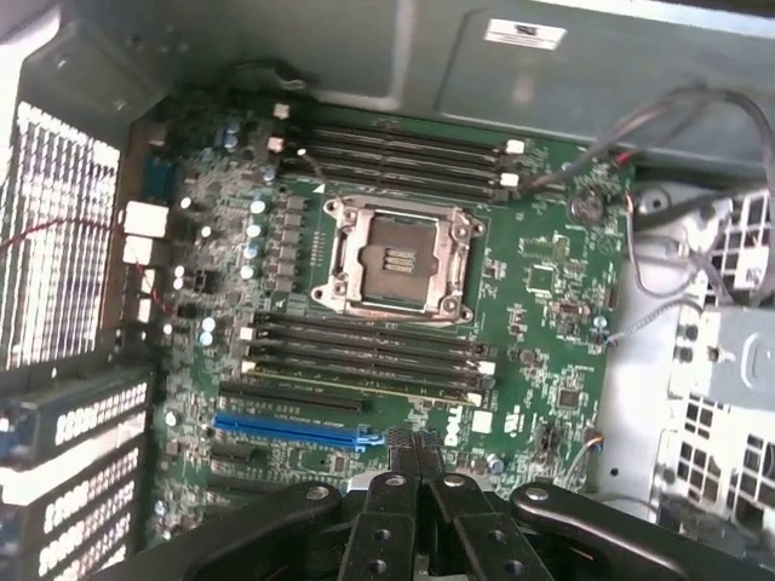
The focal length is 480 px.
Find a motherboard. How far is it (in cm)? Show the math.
Pixel: (369, 281)
Edge pixels: (164, 317), (614, 312)
Size in pixels = √((614 - 164)² + (317 - 312)²) = 450 px
Real size ≈ 29.2 cm
Distance from the camera = focal length × real size / size in pixels = 480 × 29.2 / 450 = 31.1 cm
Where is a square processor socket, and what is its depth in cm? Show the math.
Pixel: (400, 253)
Edge pixels: (332, 252), (465, 269)
Size in pixels = √((465 - 332)² + (269 - 252)²) = 134 px
Real size ≈ 8.4 cm
Distance from the camera = focal length × real size / size in pixels = 480 × 8.4 / 134 = 30.1 cm
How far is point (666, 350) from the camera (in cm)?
32.9
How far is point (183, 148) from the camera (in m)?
0.304
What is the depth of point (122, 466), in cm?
27.9
